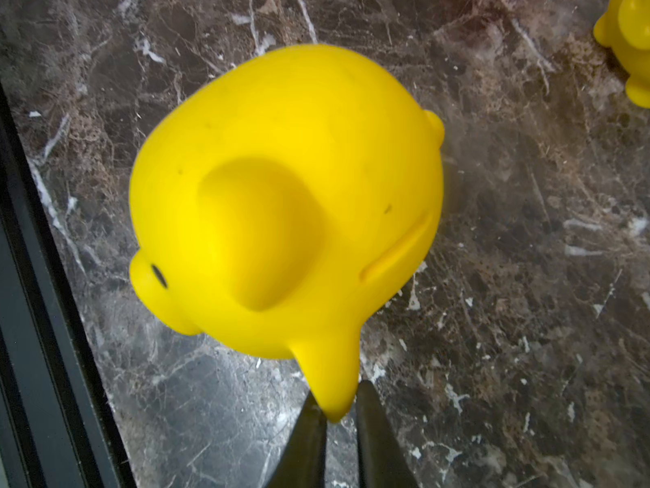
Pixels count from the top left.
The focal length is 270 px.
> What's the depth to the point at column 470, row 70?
about 0.191 meters
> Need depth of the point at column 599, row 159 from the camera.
about 0.174 meters
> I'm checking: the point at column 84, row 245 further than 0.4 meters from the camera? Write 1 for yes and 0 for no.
0
